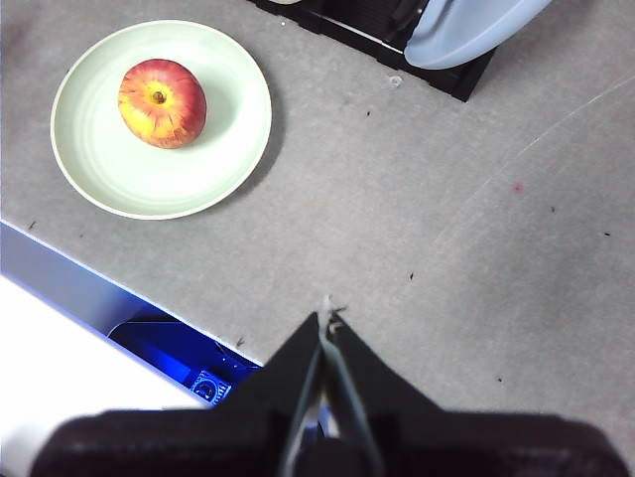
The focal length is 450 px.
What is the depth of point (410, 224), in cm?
41.6
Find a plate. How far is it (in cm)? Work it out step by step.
Position in the image: (208, 139)
Endpoints: (51, 119), (271, 119)
Size in pixels = 271 - 51 = 220 px
Actual size ≈ 19.6 cm
Distance from the camera = focal length · actual size / size in pixels = 450 · 19.6 / 220 = 40.1 cm
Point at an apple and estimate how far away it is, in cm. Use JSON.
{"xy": [162, 102], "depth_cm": 37.1}
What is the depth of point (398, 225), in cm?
41.5
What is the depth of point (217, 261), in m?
0.403
